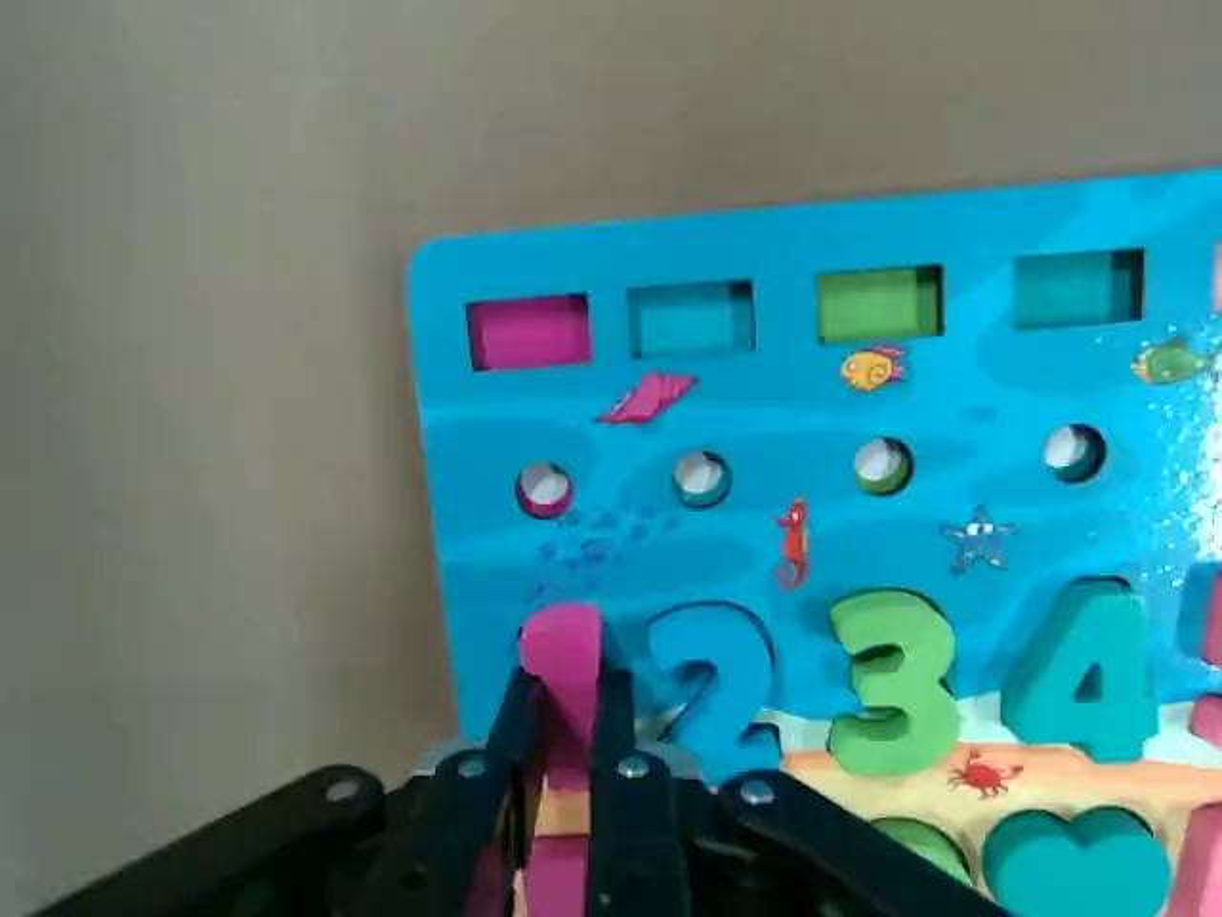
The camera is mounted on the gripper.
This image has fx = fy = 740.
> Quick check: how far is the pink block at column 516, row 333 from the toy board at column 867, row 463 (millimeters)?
About 83 millimeters
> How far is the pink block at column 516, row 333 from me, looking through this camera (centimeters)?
About 16 centimeters
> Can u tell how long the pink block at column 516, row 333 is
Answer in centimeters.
About 3 centimeters
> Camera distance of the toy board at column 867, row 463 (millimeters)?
About 165 millimeters
